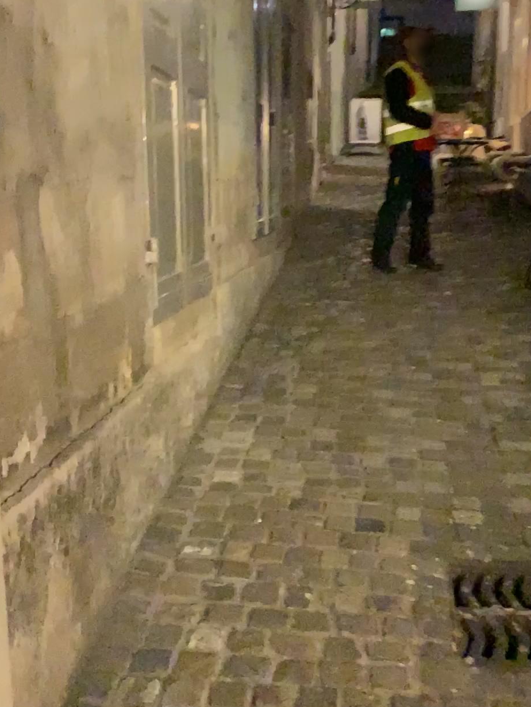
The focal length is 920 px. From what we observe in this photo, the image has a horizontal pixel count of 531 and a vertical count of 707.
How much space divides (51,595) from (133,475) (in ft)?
2.42

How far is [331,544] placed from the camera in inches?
105

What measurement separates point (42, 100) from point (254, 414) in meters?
1.99

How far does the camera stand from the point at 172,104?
3044 millimetres

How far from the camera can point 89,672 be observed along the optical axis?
80.7 inches

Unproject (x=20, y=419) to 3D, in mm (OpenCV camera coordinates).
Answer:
(-472, 128, 1800)

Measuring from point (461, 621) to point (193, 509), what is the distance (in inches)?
36.9

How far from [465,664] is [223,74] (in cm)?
316

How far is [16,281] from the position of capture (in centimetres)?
178

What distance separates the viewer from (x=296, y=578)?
247cm

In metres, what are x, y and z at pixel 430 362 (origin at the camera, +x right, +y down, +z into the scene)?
(0.81, 0.05, 4.44)

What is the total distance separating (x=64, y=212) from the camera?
206cm

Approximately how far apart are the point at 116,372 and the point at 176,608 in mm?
645

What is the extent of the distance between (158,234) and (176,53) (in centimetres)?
66

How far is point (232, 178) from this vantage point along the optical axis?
4831 millimetres

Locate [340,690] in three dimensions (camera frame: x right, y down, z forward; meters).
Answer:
(0.16, 0.75, 2.00)

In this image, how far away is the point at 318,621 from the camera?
7.45 feet

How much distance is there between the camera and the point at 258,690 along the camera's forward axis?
78.7 inches
